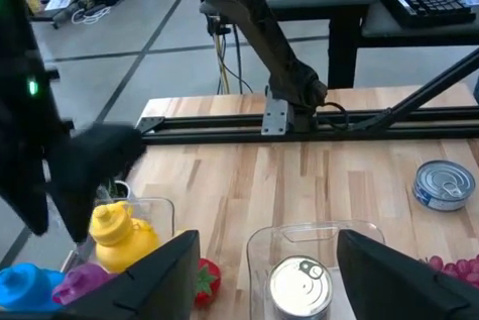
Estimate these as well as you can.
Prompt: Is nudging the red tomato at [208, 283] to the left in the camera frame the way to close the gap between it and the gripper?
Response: No

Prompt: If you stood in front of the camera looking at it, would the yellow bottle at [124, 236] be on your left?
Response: No

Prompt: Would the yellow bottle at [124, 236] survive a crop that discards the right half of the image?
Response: Yes

